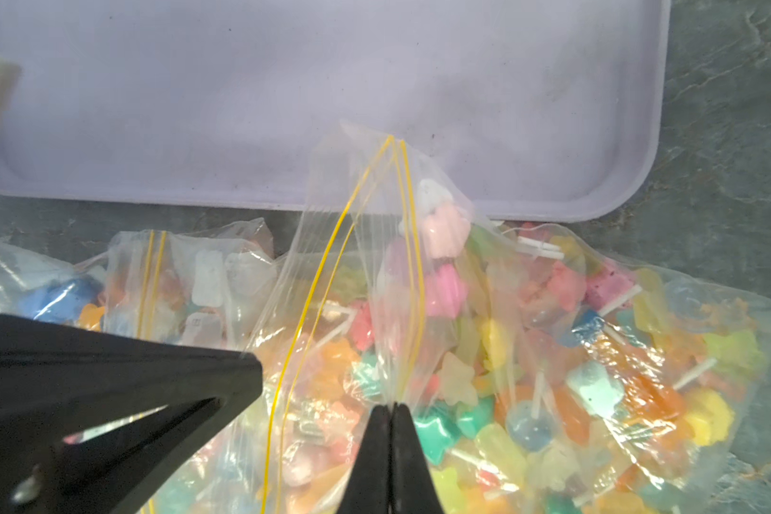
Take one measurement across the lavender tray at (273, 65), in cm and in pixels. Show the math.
Actual span ≈ 37.2 cm
Edge pixels: (13, 94), (663, 94)
Span in pixels = 663 − 13 = 650 px
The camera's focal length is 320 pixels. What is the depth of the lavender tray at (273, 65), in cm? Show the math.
Depth = focal length × actual span / span in pixels = 320 × 37.2 / 650 = 18.3 cm
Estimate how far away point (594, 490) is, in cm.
14.1
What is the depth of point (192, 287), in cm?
16.1
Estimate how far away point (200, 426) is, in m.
0.11
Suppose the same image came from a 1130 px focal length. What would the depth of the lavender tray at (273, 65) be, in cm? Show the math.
Depth = focal length × actual span / span in pixels = 1130 × 37.2 / 650 = 64.7 cm
